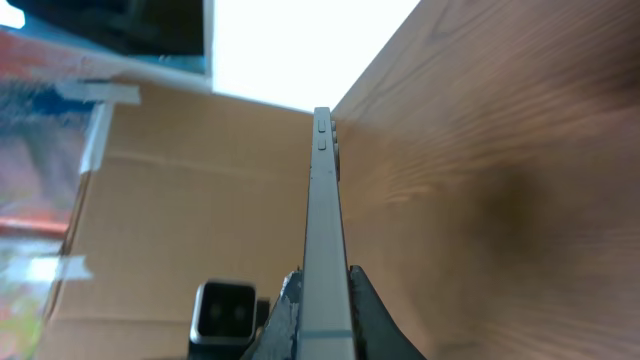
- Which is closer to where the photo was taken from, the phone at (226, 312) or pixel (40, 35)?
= phone at (226, 312)
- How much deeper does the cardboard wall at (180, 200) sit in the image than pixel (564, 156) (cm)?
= 52.5
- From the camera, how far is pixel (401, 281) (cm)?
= 48.4
